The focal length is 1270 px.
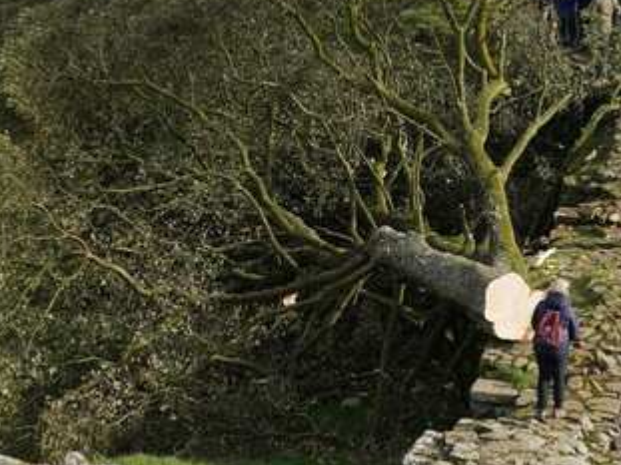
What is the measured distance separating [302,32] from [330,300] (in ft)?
16.0

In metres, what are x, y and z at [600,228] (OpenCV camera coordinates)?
(4.93, -0.07, 21.44)

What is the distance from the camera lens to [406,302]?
20762 millimetres

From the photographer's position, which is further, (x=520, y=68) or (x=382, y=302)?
(x=520, y=68)

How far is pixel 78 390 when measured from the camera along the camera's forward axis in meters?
19.0

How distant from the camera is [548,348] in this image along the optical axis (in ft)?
50.4

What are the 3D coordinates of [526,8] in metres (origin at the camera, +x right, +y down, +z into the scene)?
(4.38, -4.54, 25.43)

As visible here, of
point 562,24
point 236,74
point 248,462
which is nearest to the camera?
point 248,462

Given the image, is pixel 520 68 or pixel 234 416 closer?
pixel 234 416

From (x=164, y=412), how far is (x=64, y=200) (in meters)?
3.74

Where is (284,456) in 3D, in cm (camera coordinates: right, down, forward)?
(-36, 314, 1808)

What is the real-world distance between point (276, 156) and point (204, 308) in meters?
3.69

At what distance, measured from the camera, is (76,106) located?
22.3m

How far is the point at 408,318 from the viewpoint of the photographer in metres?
19.9

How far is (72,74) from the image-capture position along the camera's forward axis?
22.0m

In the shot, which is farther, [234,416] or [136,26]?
[136,26]

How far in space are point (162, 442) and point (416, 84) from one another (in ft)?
26.9

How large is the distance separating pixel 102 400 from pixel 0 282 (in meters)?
2.29

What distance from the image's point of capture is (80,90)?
22.2 meters

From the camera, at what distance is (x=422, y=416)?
18.9m

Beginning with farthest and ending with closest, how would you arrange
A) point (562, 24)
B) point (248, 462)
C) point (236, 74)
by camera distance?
1. point (562, 24)
2. point (236, 74)
3. point (248, 462)

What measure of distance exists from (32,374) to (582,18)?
14883 mm

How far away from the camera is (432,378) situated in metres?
19.9
